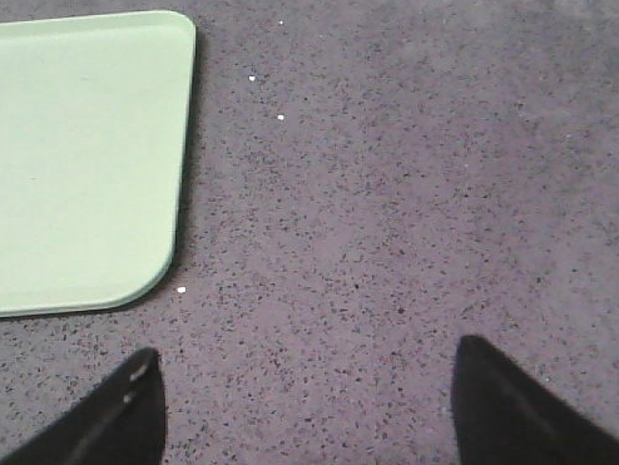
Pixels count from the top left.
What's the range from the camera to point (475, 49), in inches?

17 in.

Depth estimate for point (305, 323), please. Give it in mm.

317 mm.

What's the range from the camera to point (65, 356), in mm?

315 mm.

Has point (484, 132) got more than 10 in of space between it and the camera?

Yes.

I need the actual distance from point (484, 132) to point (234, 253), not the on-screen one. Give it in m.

0.18 m.

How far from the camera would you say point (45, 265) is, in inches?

14 in.

